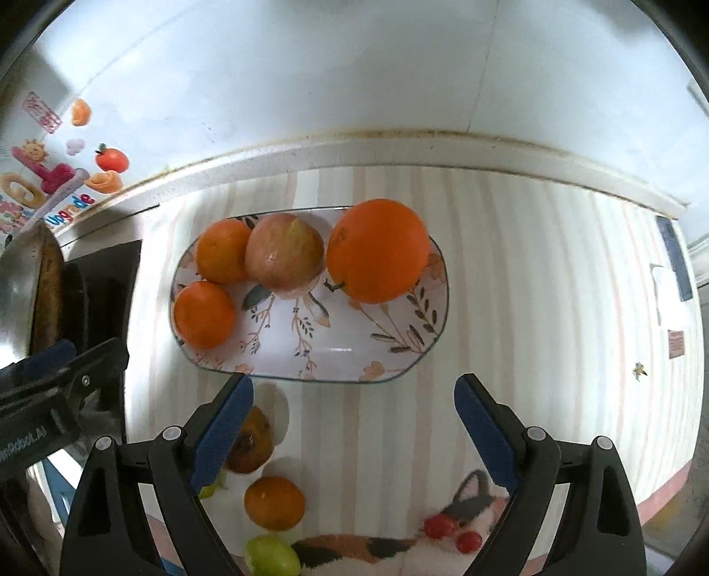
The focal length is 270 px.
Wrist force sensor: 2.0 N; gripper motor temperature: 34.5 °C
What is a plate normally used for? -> Holding or serving food
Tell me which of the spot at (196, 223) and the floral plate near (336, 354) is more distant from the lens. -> The spot at (196, 223).
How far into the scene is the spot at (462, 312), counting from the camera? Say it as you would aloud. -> Ten inches.
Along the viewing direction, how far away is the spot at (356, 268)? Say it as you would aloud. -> Seven inches.
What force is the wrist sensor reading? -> The wrist force sensor reads 2.0 N.
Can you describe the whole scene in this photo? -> A black gripper with two open fingers hovers over a table with a striped covering. Round orange and reddish fruit-like items sit on an oval plate with a plant pattern, and more round items, including a green one, lie on the table below it. A pale wall with colorful stickers stands behind the table.
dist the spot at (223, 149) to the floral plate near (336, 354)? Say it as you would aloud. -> Eleven inches.
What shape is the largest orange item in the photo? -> It is round, like a ball.
